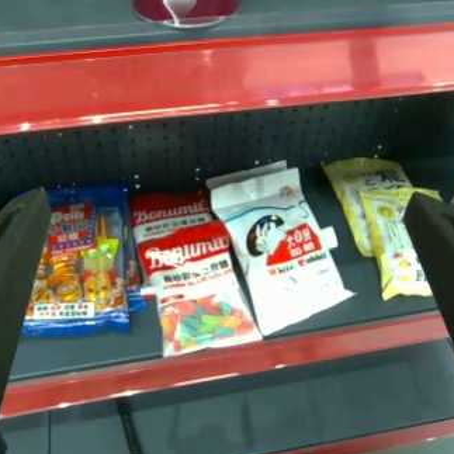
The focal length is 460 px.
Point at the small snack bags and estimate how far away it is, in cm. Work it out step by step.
Position in the image: (274, 248)
Endpoints: (238, 258), (317, 226)
Size in the image = √((317 - 238)² + (258 - 226)²) = 85 px
Physical size ≈ 12.4 cm
Depth = focal length × physical size / size in the image = 460 × 12.4 / 85 = 67.1 cm
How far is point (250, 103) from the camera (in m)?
0.27
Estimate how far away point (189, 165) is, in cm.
72.4
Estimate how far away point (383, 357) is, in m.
0.97
